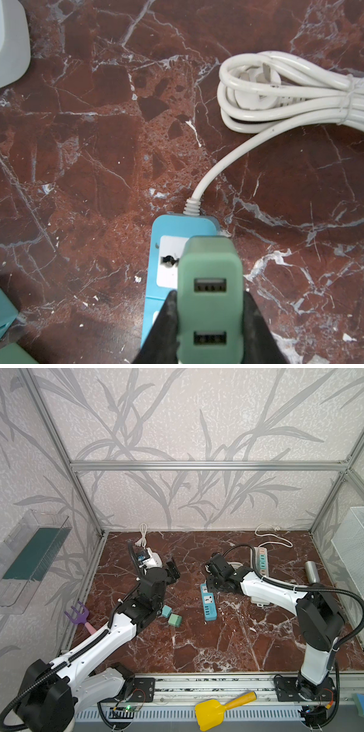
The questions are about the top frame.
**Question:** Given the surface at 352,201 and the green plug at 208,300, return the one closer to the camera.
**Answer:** green plug at 208,300

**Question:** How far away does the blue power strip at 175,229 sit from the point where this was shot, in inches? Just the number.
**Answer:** 6.0

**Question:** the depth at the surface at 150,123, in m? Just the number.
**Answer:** 0.202

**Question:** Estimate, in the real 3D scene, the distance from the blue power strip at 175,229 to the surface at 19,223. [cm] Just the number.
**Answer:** 17.1

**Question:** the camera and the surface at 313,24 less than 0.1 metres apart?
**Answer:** No.

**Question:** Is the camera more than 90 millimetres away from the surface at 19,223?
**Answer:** Yes.

